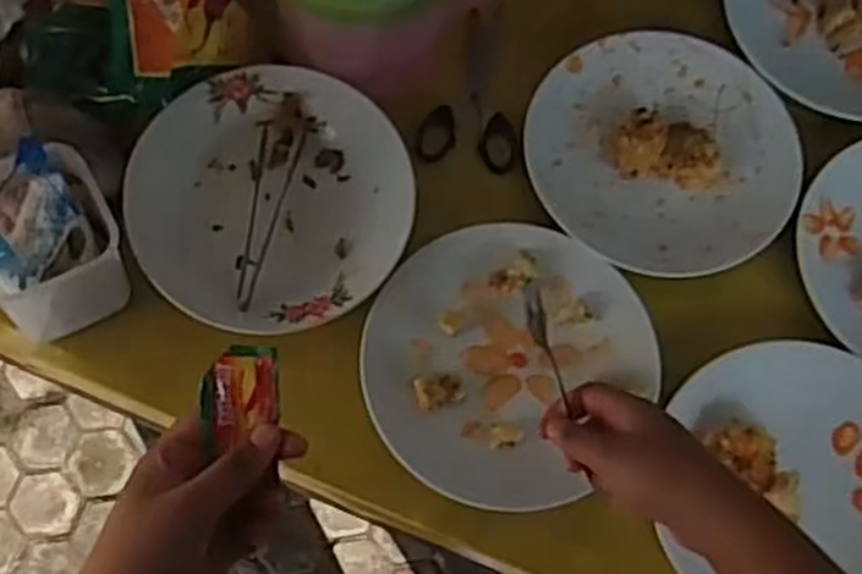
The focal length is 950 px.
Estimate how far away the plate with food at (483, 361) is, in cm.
67.6
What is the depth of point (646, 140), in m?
0.717
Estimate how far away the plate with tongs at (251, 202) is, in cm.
69.7
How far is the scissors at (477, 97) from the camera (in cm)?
76.7
